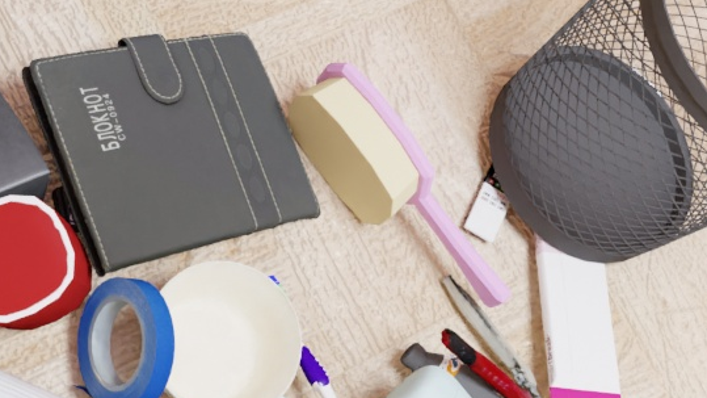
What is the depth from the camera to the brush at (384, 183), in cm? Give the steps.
Opposite edges: (313, 86), (501, 305)
Physical size parallel to the image plane ~ 22.4 cm
Apparent size = sqrt((501 - 313)**2 + (305 - 86)**2) = 289 px
Focal length ~ 1200 px
Depth = focal length * physical size / apparent size = 1200 * 22.4 / 289 = 93.0 cm
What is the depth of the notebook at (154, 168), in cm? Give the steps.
Opposite edges: (57, 170), (282, 110)
Physical size parallel to the image plane ~ 17.4 cm
Apparent size = sqrt((282 - 57)**2 + (170 - 110)**2) = 233 px
Depth = focal length * physical size / apparent size = 1200 * 17.4 / 233 = 89.6 cm
